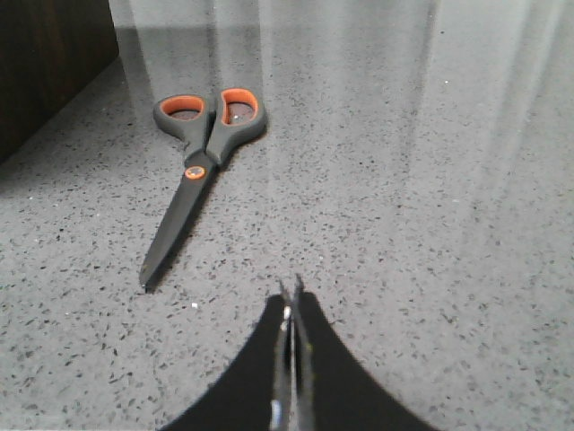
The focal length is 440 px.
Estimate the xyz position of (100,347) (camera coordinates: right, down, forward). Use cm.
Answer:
(-6.9, 5.1, 16.1)

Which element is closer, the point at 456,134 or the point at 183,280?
the point at 183,280

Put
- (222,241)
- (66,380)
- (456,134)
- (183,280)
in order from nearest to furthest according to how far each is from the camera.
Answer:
(66,380) → (183,280) → (222,241) → (456,134)

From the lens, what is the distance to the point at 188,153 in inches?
10.40

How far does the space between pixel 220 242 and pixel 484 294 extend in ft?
0.389

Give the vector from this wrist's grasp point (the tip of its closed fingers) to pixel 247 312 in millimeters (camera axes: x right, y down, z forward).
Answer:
(-18, 10, 57)

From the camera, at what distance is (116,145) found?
0.290m

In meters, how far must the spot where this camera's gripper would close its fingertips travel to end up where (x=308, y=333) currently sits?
0.027

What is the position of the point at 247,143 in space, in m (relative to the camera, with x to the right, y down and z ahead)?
(-0.028, -0.042, 0.294)

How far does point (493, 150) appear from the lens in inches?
11.05

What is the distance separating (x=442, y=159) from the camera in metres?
0.273

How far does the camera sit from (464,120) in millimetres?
316

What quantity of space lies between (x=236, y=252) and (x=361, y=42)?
1.141 ft

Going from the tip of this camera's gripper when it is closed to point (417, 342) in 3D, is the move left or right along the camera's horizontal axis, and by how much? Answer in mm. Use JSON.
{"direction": "right", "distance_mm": 46}

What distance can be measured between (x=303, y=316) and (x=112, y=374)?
0.091 m

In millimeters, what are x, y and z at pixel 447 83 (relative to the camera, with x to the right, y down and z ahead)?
(133, -104, 374)

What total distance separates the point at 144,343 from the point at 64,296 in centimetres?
4.5

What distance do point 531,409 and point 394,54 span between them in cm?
36.6

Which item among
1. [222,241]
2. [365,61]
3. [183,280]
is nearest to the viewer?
[183,280]

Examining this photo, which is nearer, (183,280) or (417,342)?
(417,342)

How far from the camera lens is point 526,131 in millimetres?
301

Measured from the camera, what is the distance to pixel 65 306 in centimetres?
17.7

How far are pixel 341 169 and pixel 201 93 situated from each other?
157 mm

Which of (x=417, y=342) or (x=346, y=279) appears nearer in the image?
(x=417, y=342)

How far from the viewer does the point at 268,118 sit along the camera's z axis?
1.060 ft

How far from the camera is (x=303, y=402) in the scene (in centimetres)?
7.0

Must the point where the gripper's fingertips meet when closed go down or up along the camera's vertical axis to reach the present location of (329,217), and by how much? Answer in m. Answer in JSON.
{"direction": "up", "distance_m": 0.026}
